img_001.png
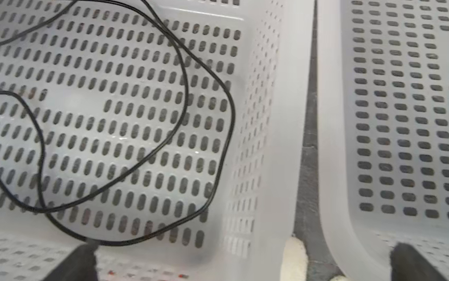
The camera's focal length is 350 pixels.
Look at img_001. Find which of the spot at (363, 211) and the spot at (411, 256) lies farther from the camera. the spot at (363, 211)
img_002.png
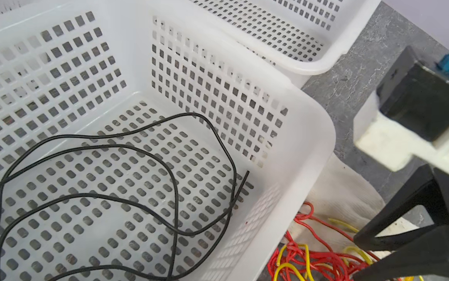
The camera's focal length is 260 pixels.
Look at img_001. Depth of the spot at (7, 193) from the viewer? around 11.2 inches
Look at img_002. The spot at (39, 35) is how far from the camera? around 10.3 inches
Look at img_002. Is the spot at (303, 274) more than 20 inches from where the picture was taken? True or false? false
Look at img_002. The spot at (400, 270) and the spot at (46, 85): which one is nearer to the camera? the spot at (400, 270)
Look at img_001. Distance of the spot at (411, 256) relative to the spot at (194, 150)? around 8.1 inches
